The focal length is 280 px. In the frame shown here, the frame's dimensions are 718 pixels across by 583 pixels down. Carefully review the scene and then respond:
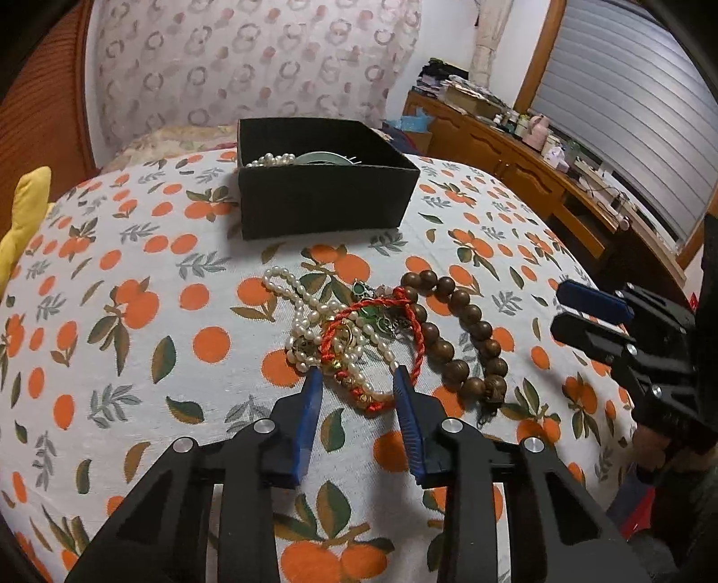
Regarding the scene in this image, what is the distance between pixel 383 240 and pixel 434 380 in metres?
0.116

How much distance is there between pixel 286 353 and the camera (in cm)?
13.4

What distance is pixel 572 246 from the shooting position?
1.077m

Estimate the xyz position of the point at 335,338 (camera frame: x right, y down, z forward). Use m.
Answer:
(-0.012, 0.017, 0.140)

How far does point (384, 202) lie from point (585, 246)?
4.126 ft

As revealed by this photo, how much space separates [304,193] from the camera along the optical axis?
0.547 ft

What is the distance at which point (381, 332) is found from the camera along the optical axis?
0.515 ft

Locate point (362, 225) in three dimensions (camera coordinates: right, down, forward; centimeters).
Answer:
(0.3, -6.2, 21.0)

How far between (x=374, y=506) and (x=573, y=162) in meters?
1.858

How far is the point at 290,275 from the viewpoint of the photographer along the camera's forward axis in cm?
16.5

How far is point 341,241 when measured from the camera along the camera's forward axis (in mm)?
200

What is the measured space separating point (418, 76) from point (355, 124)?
87.73 inches

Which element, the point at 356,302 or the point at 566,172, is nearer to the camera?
the point at 356,302

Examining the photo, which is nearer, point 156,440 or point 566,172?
point 156,440

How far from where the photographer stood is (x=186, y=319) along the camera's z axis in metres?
0.132

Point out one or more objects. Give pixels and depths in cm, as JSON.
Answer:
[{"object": "black box", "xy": [323, 202], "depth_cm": 17.8}]

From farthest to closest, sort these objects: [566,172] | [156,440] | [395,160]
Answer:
[566,172] → [395,160] → [156,440]

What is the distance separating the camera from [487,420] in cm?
13.5
